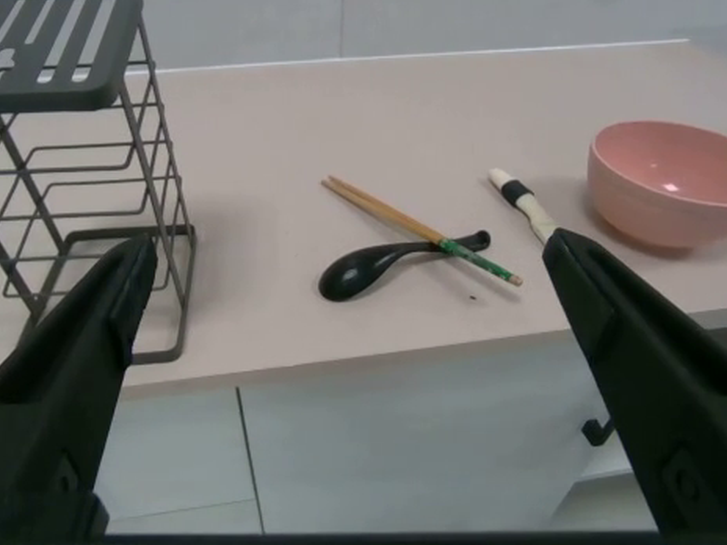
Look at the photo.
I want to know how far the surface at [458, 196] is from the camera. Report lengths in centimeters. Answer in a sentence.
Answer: In camera coordinates, the surface at [458, 196] has a depth of 53.8 cm.
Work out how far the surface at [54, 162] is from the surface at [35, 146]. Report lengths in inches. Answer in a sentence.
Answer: A straight line from the surface at [54, 162] to the surface at [35, 146] would be 2.1 in long.
